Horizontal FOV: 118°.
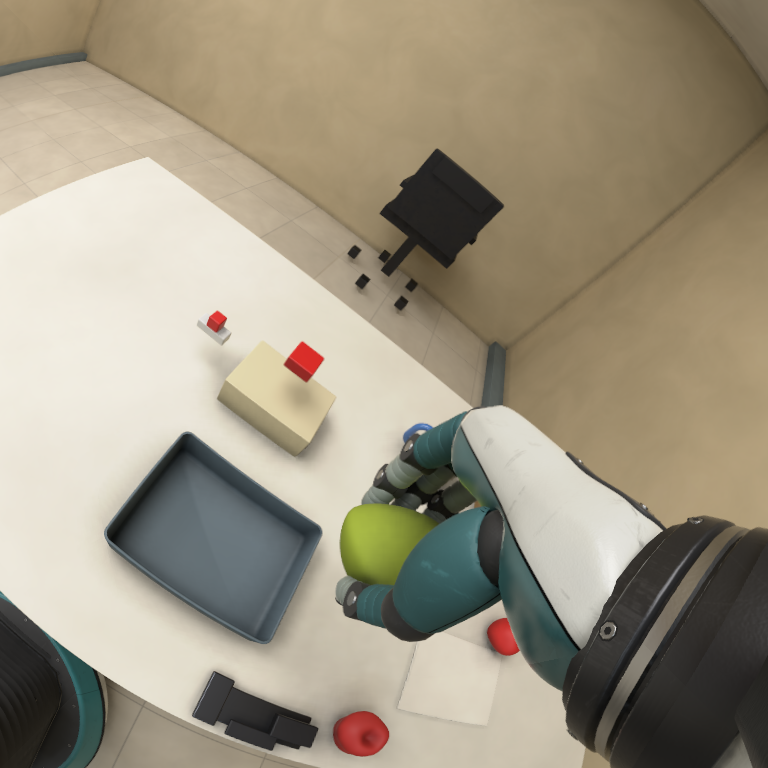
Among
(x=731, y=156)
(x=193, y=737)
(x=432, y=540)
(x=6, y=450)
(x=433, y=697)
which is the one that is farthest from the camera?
(x=731, y=156)

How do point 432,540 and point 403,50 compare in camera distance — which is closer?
point 432,540

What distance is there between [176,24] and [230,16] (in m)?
0.583

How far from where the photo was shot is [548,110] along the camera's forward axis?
1660 millimetres

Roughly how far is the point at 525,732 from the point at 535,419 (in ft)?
5.506

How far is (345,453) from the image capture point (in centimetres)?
53.2

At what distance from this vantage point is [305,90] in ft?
6.405

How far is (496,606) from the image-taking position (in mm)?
529

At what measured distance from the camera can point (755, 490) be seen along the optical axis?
25.95 inches

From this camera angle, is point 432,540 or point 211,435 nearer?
point 432,540

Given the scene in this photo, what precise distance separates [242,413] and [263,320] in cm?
18.4

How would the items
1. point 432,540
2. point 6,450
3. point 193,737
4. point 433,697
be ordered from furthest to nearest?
point 193,737
point 433,697
point 6,450
point 432,540

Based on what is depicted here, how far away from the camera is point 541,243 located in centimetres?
221.5

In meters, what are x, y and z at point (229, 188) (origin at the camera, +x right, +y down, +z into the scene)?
(-0.988, -1.251, 2.027)

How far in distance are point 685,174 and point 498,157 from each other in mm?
1265

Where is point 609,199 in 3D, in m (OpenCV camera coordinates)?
(1.429, -1.169, 1.869)

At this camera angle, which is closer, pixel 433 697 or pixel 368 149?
pixel 433 697

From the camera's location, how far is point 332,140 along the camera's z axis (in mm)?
2158

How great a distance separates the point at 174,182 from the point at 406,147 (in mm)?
1923

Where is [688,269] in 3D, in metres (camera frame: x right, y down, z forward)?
(1.565, -0.589, 1.411)

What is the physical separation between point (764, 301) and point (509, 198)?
5.365ft

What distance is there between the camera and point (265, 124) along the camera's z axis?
216.9cm

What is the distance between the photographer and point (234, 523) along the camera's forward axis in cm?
38.2
